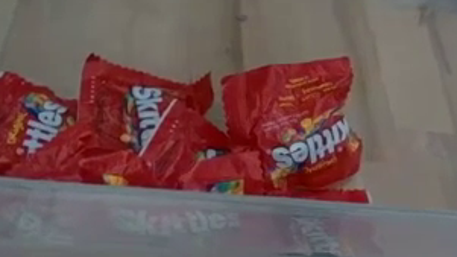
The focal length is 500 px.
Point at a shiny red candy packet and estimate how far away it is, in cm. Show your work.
Position in the image: (284, 99)
Edge pixels: (285, 64), (299, 188)
Size in pixels = √((299 − 285)² + (188 − 64)²) = 125 px
Real size ≈ 6.1 cm
Depth = focal length × real size / size in pixels = 500 × 6.1 / 125 = 24.4 cm
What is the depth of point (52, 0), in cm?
30.5
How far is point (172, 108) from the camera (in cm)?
24.3
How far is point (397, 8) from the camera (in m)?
0.36
